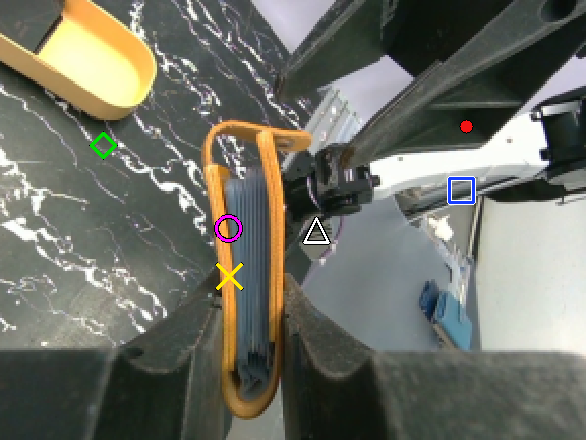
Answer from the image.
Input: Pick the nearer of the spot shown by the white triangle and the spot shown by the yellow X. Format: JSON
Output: {"answer": "spot shown by the yellow X"}
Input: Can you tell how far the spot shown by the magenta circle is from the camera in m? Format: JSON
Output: {"answer_m": 0.109}
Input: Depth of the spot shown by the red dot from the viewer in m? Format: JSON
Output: {"answer_m": 0.181}
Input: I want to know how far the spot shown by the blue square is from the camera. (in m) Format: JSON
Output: {"answer_m": 0.804}
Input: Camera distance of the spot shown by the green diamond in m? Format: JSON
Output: {"answer_m": 0.416}
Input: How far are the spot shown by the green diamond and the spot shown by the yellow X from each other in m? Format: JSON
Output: {"answer_m": 0.375}
